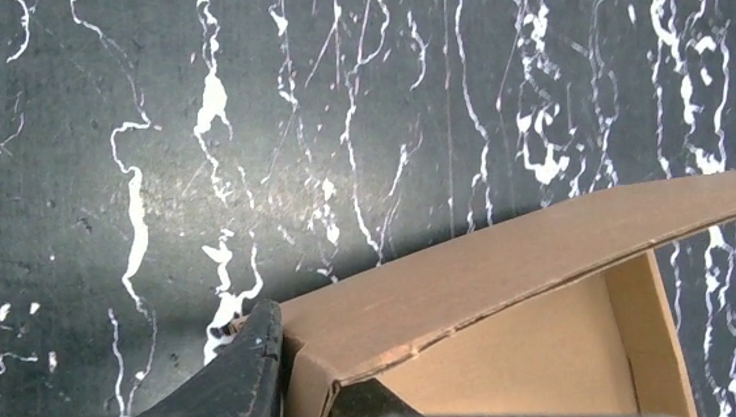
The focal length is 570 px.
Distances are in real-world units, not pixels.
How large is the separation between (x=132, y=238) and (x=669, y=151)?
325mm

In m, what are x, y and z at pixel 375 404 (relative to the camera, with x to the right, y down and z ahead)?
(0.001, 0.030, 0.084)

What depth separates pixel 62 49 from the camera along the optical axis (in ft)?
0.775

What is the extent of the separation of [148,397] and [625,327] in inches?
9.97

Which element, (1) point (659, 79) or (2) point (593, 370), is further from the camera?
(1) point (659, 79)

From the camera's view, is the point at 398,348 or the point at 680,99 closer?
the point at 398,348

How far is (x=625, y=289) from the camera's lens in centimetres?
31.9

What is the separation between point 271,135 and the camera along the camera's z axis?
0.892ft

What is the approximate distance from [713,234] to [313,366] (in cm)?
37.1

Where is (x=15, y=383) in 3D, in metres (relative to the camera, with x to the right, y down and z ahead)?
(-0.148, 0.073, 0.216)

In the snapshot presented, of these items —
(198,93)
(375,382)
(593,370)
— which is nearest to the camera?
(375,382)

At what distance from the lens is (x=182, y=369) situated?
0.245 metres

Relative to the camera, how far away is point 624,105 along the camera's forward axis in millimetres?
365

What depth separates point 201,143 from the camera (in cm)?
25.8

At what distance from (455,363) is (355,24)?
0.572ft

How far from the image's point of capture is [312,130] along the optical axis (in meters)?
0.281

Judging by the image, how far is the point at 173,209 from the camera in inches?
9.83

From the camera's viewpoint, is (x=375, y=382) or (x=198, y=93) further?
(x=198, y=93)

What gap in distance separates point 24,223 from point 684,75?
1.282 ft

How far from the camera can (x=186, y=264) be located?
25.0cm

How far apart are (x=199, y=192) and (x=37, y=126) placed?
0.242ft

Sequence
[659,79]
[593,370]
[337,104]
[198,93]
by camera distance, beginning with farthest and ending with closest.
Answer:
[659,79] > [593,370] > [337,104] > [198,93]

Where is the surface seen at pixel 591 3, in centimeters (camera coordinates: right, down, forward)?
(13.0, -12.0, 36.1)
